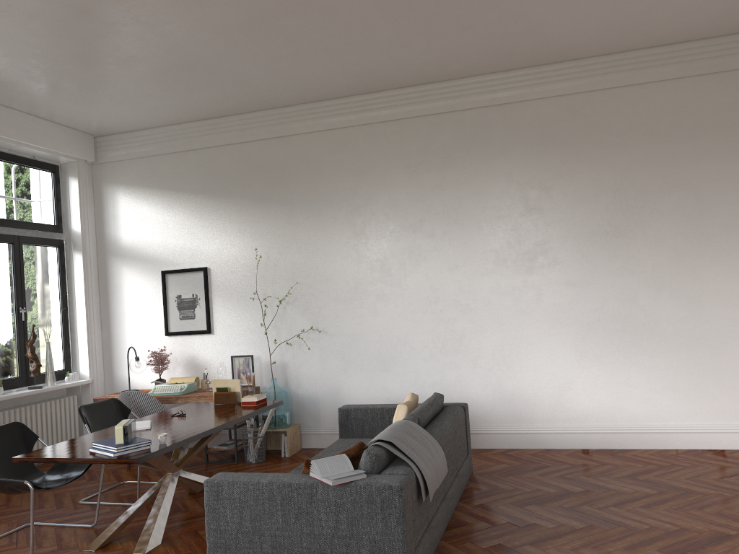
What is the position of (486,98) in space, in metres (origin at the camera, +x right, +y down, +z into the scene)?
(1.24, -2.06, 6.83)

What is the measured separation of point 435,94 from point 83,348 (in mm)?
5284

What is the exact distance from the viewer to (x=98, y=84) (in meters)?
6.41

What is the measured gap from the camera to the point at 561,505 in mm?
4894

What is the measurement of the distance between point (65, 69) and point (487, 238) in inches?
175

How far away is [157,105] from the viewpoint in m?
7.17

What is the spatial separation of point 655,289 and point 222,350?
16.0 ft

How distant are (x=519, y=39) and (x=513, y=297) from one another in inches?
101

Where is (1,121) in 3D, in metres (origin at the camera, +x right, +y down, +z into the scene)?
(-3.91, -1.80, 6.79)

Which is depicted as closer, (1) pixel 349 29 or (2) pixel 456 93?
(1) pixel 349 29

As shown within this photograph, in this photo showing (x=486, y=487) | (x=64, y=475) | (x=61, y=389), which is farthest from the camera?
(x=61, y=389)

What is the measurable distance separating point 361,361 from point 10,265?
4160 millimetres

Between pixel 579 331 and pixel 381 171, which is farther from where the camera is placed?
pixel 381 171

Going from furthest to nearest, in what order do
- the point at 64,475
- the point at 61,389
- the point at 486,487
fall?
the point at 61,389 > the point at 486,487 > the point at 64,475

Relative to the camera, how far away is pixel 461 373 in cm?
694

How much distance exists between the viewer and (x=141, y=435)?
4.85 metres

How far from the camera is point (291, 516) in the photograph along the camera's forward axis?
12.1 feet

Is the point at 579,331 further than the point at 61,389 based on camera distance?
No

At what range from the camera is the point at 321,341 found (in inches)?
291

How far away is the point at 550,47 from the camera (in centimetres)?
621

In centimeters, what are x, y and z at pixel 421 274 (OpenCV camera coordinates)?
(57, -18, 706)

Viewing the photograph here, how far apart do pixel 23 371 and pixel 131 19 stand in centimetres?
437

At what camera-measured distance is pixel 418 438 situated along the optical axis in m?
4.29
